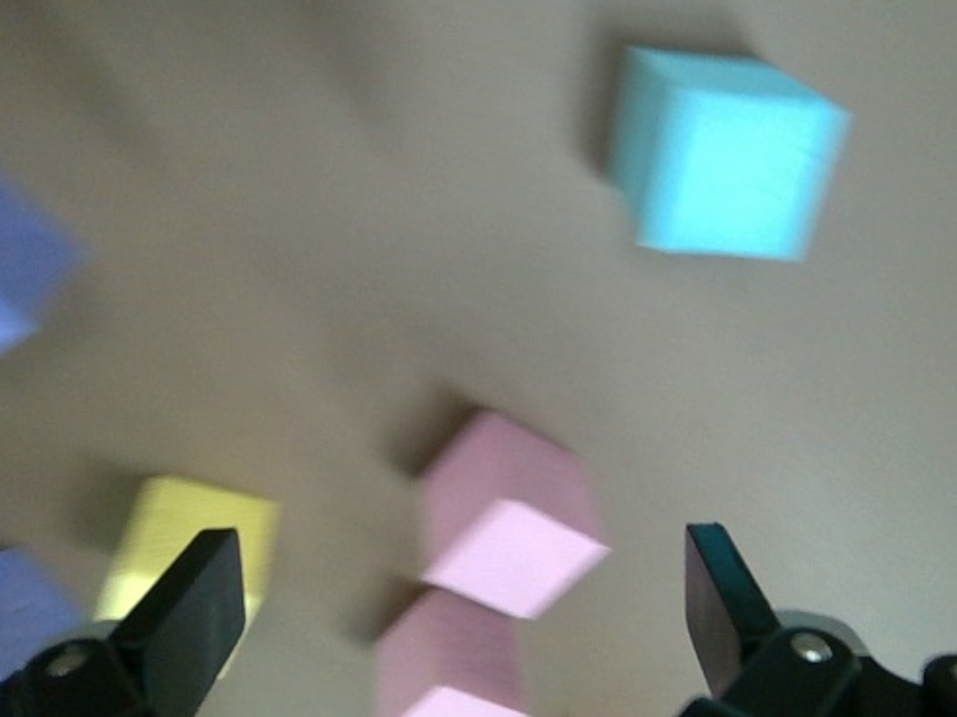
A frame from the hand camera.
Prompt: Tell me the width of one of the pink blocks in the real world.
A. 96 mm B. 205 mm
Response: A

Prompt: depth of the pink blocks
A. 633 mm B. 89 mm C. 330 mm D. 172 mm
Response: C

